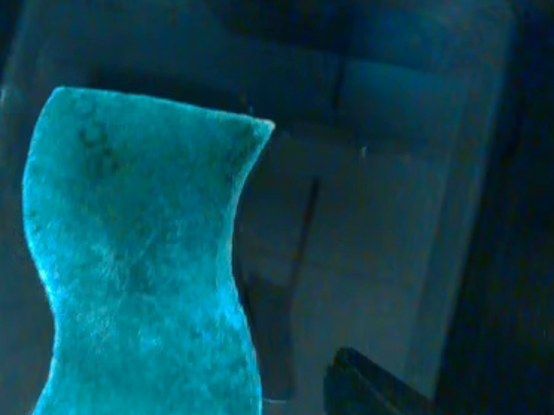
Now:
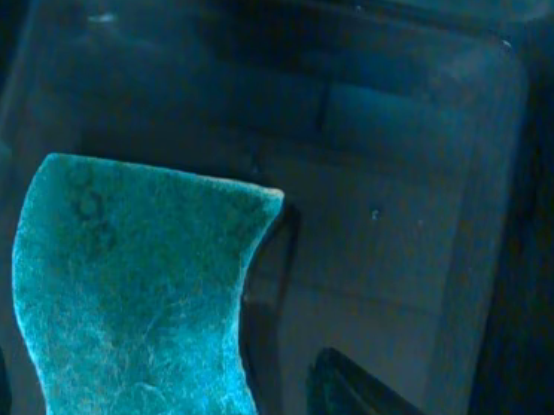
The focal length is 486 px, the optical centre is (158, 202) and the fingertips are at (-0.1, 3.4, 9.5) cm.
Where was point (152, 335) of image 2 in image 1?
[150, 250]
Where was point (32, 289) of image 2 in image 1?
[41, 212]
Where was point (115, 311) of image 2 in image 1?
[116, 229]
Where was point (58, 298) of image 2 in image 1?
[65, 219]
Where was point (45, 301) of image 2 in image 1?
[53, 223]
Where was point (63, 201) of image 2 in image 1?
[69, 130]
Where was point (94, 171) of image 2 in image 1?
[97, 102]
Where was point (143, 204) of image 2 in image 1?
[142, 131]
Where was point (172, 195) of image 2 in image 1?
[169, 123]
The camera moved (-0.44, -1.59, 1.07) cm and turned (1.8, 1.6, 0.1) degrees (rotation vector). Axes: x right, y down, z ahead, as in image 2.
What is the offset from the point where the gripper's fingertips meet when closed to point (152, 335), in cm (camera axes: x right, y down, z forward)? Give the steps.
Match in image 1: (150, 250)
Lens distortion: small
With the camera's turn undone = (150, 250) rotated by (-1.8, -1.6, -0.1) degrees = (136, 266)
Disparity in y = 266 − 335 = -69 px
Pixels from centre = 266 − 202 = 64 px
Depth = (focal length × move down − pixels from centre × move ahead) ÷ disparity = (486 × (-1.59) − 64 × 1.07) ÷ (-69) = (-772.74 − 68.48) ÷ (-69) = -841.22 ÷ (-69) = 12.2 cm
Right of the camera = (x − centre x) × depth ÷ focal length = (152 − 158) × 12.2 ÷ 486 = -0.2 cm
Down from the camera = (y − centre y) × depth ÷ focal length = (335 − 202) × 12.2 ÷ 486 = 3.3 cm
From the fingertips = (right, down, depth) − fingertips = (-0.2, 3.3, 12.2) − (-0.1, 3.4, 9.5) = (-0.1, -0.1, 2.7) cm
Between the fingers? no
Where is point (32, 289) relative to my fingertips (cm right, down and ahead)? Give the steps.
Match in image 1: (41, 212)
Lens distortion: small
With the camera's turn undone = (41, 212) rotated by (-1.8, -1.6, -0.1) degrees = (26, 228)
Disparity in y = 228 − 289 = -61 px
Pixels from centre = 228 − 202 = 26 px
Depth = (focal length × move down − pixels from centre × move ahead) ÷ disparity = (486 × (-1.59) − 26 × 1.07) ÷ (-61) = (-772.74 − 27.82) ÷ (-61) = -800.56 ÷ (-61) = 13.1 cm
Right of the camera = (x − centre x) × depth ÷ focal length = (32 − 158) × 13.1 ÷ 486 = -3.4 cm
Down from the camera = (y − centre y) × depth ÷ focal length = (289 − 202) × 13.1 ÷ 486 = 2.3 cm
From the fingertips = (right, down, depth) − fingertips = (-3.4, 2.3, 13.1) − (-0.1, 3.4, 9.5) = (-3.3, -1.1, 3.6) cm
Between the fingers? no
